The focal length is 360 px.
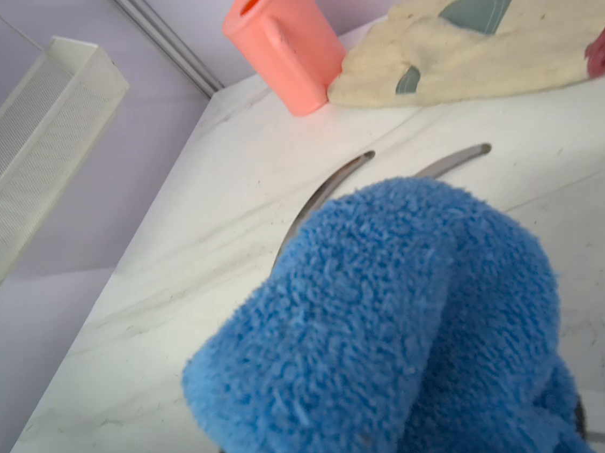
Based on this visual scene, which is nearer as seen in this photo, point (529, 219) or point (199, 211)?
point (529, 219)

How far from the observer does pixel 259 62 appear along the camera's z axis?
39.7 centimetres

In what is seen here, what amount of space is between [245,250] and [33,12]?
50.6 centimetres

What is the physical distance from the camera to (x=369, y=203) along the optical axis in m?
0.08

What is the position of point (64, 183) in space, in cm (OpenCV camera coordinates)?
(-32.0, -5.2, 49.4)

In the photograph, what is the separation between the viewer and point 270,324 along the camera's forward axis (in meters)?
0.07

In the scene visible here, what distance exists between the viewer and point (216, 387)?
6.7 cm

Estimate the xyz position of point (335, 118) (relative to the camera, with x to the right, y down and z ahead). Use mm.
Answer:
(36, -108, 399)

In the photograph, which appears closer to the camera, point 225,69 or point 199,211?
point 199,211

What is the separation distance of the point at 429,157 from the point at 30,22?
62.3cm

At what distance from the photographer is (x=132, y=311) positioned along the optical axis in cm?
48.1

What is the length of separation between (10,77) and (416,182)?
66.4 cm

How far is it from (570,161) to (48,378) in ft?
2.40

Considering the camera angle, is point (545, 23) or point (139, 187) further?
point (139, 187)

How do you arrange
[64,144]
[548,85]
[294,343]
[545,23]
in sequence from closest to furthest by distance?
[294,343]
[548,85]
[545,23]
[64,144]

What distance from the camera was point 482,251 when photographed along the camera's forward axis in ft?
0.26

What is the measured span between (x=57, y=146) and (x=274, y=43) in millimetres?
314

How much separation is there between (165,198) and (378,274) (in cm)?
60.5

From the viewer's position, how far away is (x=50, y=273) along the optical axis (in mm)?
585

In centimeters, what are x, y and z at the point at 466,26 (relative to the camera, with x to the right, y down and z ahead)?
(14.0, -15.8, 31.5)

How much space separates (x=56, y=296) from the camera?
59.1 cm

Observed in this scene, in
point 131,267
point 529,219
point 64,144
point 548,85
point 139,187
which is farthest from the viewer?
point 139,187

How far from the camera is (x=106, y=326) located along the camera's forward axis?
1.686ft
